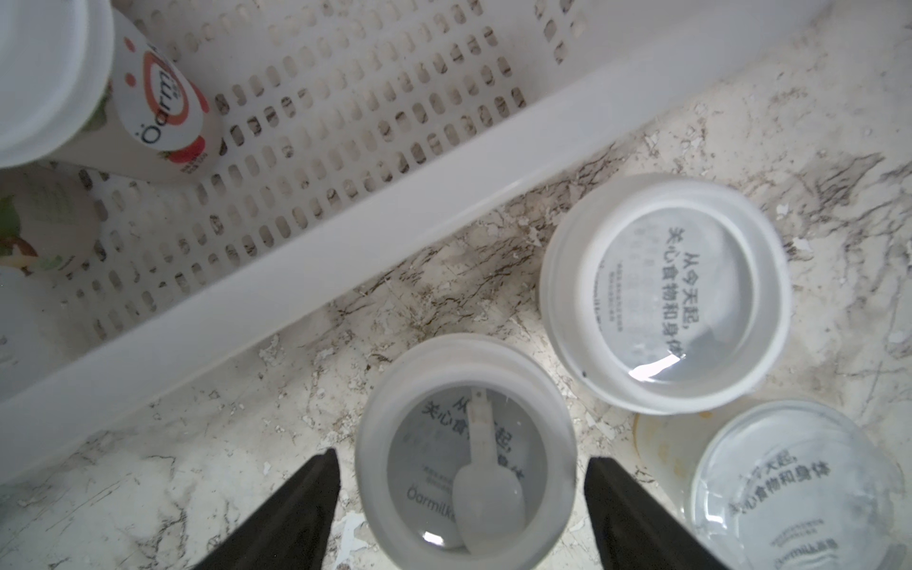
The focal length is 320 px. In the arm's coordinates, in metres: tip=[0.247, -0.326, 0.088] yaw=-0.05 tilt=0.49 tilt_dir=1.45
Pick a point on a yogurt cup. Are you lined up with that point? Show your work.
Yogurt cup: at (666, 286)
Spot straight below the gripper: (460, 466)
Offset right in the image: about 0.060 m
Offset up in the image: about 0.051 m
Image right, in the arm's axes = (cos(yaw), sin(yaw)) = (cos(-0.05), sin(-0.05)) = (0.999, -0.050)
Image up, in the arm's axes = (-sin(yaw), cos(yaw)) = (0.050, 0.999)
Move = offset right * image right + offset up * image up = 0.060 * (0.999, -0.050) + 0.051 * (0.050, 0.999) = (0.062, 0.048) m
New position = tip + move = (0.247, -0.326) + (0.062, 0.048) = (0.309, -0.278) m
Distance to move = sqrt(0.062^2 + 0.048^2) = 0.078 m
Lined up (within 0.02 m)? 0.078 >= 0.02, so no
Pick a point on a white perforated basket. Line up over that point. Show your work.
White perforated basket: at (400, 111)
Spot straight below the gripper: (460, 466)
Offset right in the image: about -0.028 m
Offset up in the image: about 0.138 m
Image right, in the arm's axes = (cos(yaw), sin(yaw)) = (cos(-0.05), sin(-0.05)) = (0.999, -0.050)
Image up, in the arm's axes = (-sin(yaw), cos(yaw)) = (0.050, 0.999)
Move = offset right * image right + offset up * image up = -0.028 * (0.999, -0.050) + 0.138 * (0.050, 0.999) = (-0.021, 0.139) m
New position = tip + move = (0.247, -0.326) + (-0.021, 0.139) = (0.226, -0.187) m
Distance to move = sqrt((-0.021)^2 + 0.139^2) = 0.141 m
Lined up to begin with (within 0.02 m)? 0.141 >= 0.02, so no
